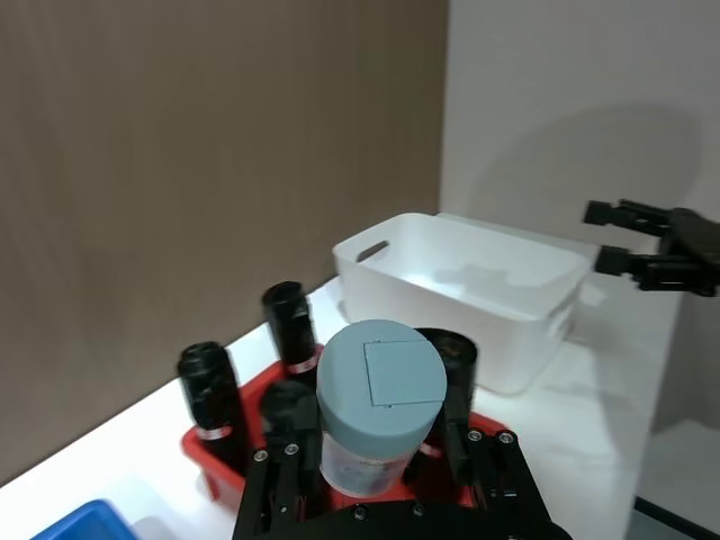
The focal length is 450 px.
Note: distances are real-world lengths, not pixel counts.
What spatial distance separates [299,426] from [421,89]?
0.812m

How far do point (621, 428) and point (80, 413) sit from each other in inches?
23.00

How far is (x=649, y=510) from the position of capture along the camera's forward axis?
105.4cm

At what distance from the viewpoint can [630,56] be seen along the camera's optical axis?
72.7 cm

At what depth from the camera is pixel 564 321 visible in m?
0.551

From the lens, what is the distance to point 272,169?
0.604 metres

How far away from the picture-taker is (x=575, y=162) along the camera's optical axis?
83.7cm

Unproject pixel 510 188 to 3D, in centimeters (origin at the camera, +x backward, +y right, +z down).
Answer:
(-92.8, 31.0, -16.0)

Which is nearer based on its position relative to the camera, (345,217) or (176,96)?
(176,96)

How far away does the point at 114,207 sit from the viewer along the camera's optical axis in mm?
447

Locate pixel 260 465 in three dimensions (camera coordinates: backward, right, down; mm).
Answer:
(-152, -35, 69)

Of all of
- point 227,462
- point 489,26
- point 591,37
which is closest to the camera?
point 227,462

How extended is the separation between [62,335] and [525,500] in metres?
0.461

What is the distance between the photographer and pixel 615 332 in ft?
2.060

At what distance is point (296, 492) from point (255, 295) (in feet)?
1.689

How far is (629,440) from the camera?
460mm

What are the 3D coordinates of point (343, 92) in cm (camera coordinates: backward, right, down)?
(-67.8, -2.8, -26.3)

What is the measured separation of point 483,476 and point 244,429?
281 mm

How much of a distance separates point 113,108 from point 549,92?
728mm

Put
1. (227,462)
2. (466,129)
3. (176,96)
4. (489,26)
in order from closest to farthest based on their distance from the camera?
(227,462)
(176,96)
(489,26)
(466,129)

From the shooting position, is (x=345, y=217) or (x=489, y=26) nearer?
(x=345, y=217)

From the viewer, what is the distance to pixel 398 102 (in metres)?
0.806

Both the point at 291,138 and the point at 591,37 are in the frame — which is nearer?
the point at 291,138
